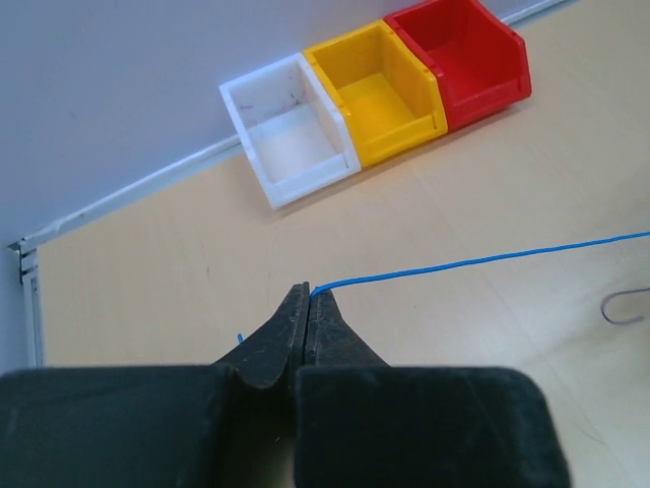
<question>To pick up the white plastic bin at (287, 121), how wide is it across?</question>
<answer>11.7 cm.</answer>
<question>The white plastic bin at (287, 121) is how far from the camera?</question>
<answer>57.3 cm.</answer>
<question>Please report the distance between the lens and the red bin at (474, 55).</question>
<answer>55.7 cm.</answer>
